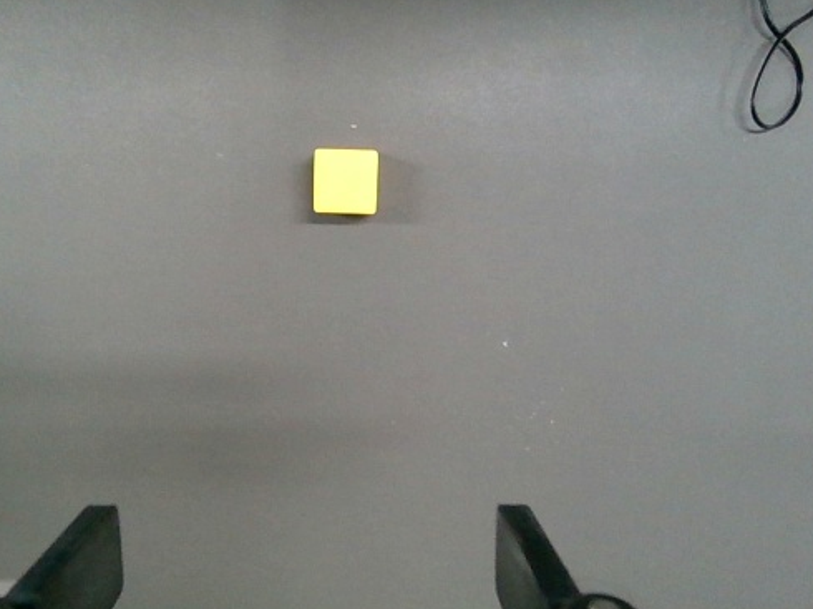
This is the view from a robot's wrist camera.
<question>Would the yellow cube at column 345, row 173 make it through a 0.8 inches-wide passage?</question>
<answer>no</answer>
